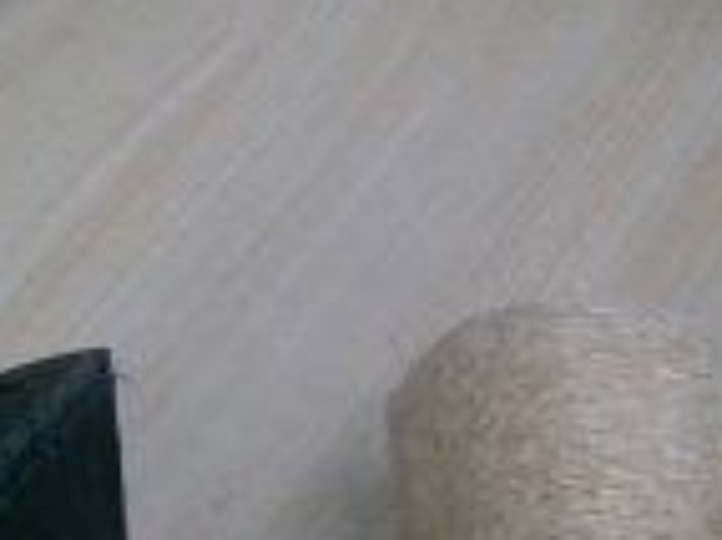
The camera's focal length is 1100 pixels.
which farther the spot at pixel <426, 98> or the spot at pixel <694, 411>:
spot at pixel <426, 98>
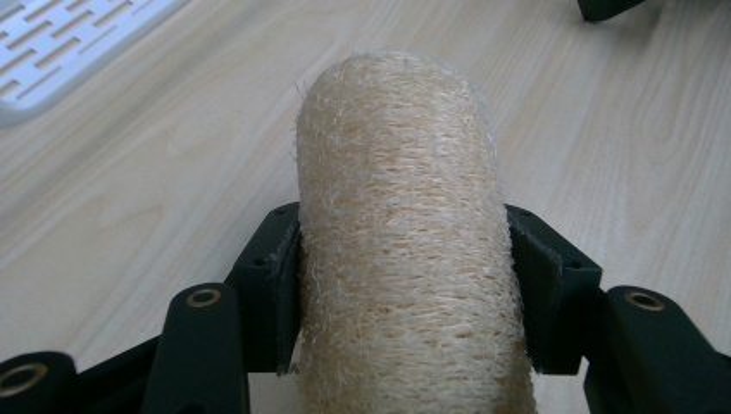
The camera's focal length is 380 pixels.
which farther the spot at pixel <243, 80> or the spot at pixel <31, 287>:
spot at pixel <243, 80>
